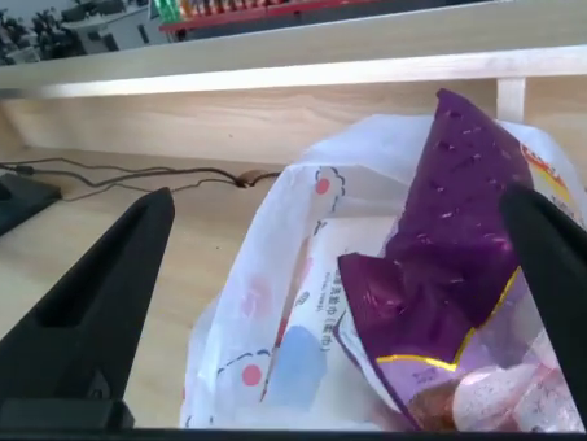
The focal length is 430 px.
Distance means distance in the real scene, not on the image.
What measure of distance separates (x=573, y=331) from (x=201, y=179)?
2.094 ft

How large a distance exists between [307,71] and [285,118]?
0.224 m

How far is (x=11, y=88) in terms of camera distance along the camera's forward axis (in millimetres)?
691

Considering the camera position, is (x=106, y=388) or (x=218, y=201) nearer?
(x=106, y=388)

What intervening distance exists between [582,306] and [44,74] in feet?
2.735

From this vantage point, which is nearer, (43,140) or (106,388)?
(106,388)

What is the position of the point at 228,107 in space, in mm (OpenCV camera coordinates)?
(-97, -171, 643)

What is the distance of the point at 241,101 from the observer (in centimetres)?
62.8

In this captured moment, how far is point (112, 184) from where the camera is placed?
71.5 centimetres

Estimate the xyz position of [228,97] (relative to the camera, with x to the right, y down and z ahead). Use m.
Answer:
(-0.096, -0.182, 0.632)

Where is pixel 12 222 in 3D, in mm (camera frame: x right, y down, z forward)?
(-407, 3, 628)

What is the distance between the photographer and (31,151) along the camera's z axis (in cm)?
95.6

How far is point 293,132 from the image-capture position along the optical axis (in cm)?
61.3

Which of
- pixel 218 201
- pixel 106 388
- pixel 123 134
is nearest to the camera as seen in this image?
pixel 106 388

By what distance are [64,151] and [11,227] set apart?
1.097 ft

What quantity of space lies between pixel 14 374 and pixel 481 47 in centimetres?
35.4

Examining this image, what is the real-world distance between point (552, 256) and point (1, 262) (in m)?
0.634

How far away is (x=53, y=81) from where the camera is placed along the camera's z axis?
0.634 meters

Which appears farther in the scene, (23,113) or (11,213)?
(23,113)

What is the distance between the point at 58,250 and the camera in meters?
0.560

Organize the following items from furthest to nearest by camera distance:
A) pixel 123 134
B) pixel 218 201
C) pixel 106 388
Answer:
pixel 123 134 → pixel 218 201 → pixel 106 388

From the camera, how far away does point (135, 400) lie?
1.149 feet

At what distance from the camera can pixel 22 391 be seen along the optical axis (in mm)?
66
